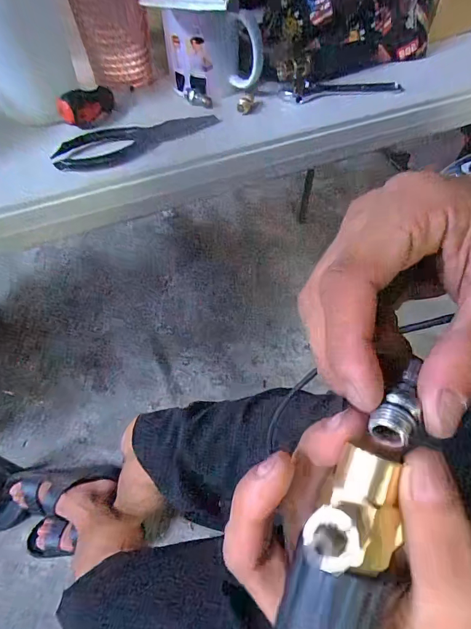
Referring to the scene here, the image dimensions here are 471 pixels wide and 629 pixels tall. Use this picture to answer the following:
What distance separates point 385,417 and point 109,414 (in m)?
0.937

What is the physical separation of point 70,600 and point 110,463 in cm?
50.4

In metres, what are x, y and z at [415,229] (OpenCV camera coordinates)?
(0.060, -0.028, 0.126)

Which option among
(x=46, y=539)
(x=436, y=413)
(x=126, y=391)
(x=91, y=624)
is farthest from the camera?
(x=126, y=391)

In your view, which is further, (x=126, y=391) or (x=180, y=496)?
(x=126, y=391)

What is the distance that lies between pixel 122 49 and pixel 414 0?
0.355 metres

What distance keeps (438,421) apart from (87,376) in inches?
37.42

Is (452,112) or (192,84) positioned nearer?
(192,84)

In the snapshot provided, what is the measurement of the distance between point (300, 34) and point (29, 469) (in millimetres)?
924

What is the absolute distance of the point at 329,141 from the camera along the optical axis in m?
0.419

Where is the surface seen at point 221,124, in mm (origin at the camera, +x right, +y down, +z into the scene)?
(-15, -205, 408)

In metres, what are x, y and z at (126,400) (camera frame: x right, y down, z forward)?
(-0.280, 0.221, 0.974)

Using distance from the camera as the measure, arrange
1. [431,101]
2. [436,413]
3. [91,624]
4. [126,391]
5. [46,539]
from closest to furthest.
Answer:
[436,413] < [91,624] < [431,101] < [46,539] < [126,391]

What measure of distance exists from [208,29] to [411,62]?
28.8cm

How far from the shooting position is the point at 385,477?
12.1 cm

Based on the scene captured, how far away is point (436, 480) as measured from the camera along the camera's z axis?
11.3 centimetres

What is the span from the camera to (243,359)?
1026 millimetres

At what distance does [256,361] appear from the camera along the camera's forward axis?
1028 mm

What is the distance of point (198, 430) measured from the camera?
43.1 centimetres

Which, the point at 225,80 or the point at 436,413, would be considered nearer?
the point at 436,413

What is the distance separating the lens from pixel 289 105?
0.426 metres

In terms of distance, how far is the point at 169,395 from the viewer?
3.304 ft

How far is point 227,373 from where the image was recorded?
1.029m
